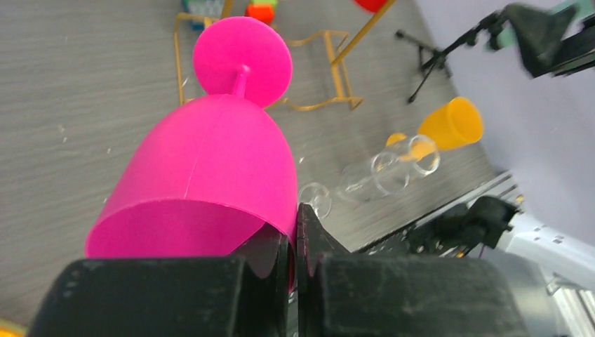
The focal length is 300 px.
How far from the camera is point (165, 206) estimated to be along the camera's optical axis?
0.492 feet

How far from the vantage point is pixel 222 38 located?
8.34 inches

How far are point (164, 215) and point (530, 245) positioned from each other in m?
0.567

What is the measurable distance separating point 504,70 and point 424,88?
0.191 m

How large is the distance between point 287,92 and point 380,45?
0.982 ft

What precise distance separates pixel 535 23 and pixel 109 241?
0.413 m

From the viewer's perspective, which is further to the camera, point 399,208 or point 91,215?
point 399,208

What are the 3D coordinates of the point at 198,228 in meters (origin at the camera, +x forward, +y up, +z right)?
(0.157, -0.031, -0.051)

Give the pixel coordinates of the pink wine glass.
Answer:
[211, 161]

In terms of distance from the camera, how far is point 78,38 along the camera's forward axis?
463mm

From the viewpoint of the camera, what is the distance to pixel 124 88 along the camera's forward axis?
1.544 feet

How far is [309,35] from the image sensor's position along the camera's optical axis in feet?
2.125

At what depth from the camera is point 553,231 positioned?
1.620 ft

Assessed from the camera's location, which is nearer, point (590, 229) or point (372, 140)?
point (372, 140)

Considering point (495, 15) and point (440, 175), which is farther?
point (440, 175)

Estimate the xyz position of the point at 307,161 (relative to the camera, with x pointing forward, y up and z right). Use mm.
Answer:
(567, 14, 19)

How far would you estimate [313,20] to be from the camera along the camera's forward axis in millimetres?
663

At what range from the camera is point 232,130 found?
0.124 meters
